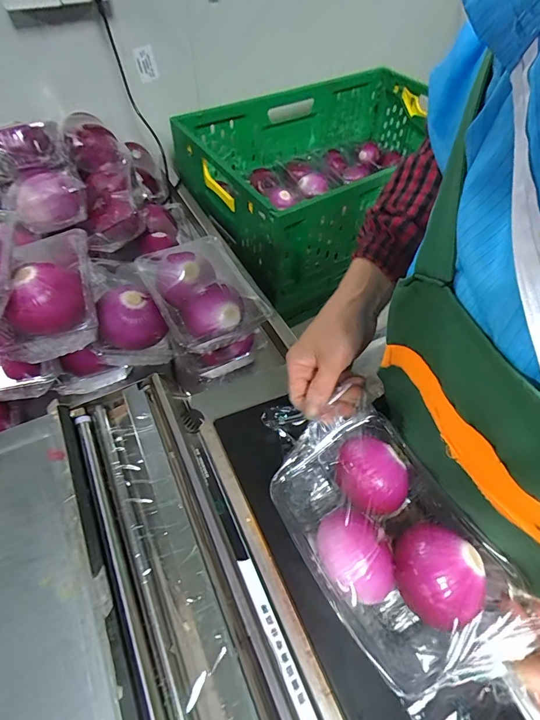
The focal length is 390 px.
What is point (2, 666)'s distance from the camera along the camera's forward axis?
0.865 feet

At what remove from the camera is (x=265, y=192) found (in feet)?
3.476

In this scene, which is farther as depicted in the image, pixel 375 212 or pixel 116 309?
pixel 116 309

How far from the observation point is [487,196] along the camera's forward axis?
19.0 centimetres

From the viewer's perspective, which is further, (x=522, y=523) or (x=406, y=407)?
(x=406, y=407)

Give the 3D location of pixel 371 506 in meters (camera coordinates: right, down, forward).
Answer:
(0.081, 0.117, 0.313)

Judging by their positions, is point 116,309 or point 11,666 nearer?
point 11,666

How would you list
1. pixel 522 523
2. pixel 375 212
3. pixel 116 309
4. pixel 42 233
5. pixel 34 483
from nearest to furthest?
1. pixel 522 523
2. pixel 34 483
3. pixel 375 212
4. pixel 116 309
5. pixel 42 233

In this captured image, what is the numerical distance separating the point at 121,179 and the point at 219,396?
604mm

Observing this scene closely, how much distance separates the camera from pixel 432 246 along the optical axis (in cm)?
23.1

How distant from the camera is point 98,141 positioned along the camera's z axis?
0.805 metres

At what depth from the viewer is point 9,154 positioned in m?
0.681

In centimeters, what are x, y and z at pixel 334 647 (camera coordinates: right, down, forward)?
(5.2, 23.4, 32.0)

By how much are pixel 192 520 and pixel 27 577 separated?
126 millimetres

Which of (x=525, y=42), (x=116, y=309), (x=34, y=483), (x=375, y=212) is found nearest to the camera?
(x=525, y=42)

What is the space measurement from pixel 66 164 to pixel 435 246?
2.656 feet

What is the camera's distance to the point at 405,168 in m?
0.384

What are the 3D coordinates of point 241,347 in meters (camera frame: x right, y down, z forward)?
(-0.040, -0.018, 0.559)

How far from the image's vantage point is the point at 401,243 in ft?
1.200

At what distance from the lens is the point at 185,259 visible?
0.529 m

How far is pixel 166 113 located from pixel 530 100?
158.1 cm

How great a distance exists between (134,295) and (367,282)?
0.326 metres

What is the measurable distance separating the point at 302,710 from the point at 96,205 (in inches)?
28.94
